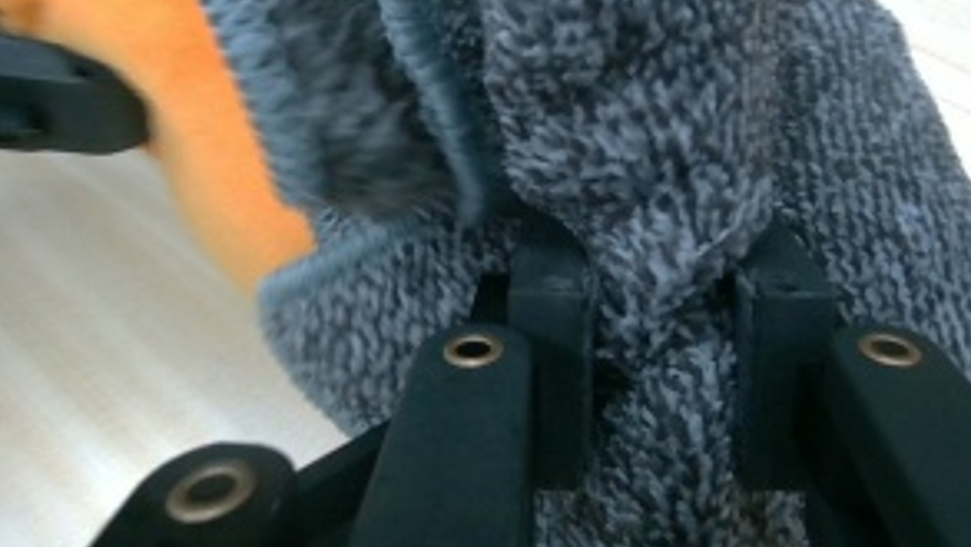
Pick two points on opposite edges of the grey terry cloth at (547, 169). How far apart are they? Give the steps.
Physical size ≈ 8.2 cm
Endpoints: (315, 225), (921, 80)
Size in pixels = √((921 − 315)² + (225 − 80)²) = 623 px
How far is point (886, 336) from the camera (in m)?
0.07
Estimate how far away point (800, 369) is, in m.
0.07
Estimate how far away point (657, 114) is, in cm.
7.3
